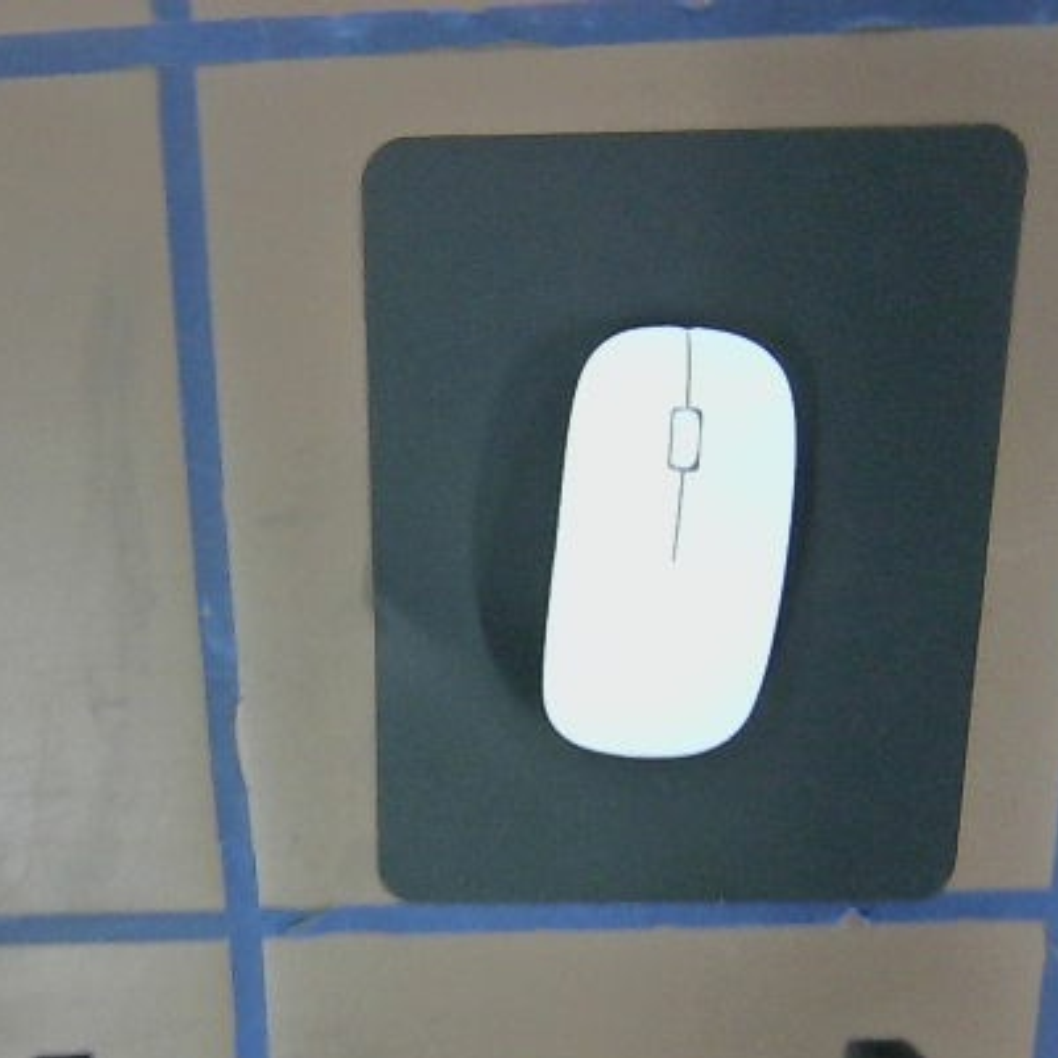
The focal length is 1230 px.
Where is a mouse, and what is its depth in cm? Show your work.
Location: (679, 436)
Edges: (647, 759), (695, 329)
Size in pixels = √((695 − 647)² + (759 − 329)²) = 433 px
True size ≈ 11.3 cm
Distance = focal length × true size ÷ size in pixels = 1230 × 11.3 ÷ 433 = 32.1 cm
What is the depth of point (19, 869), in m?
0.360
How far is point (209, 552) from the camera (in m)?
0.335
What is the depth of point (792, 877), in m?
0.354
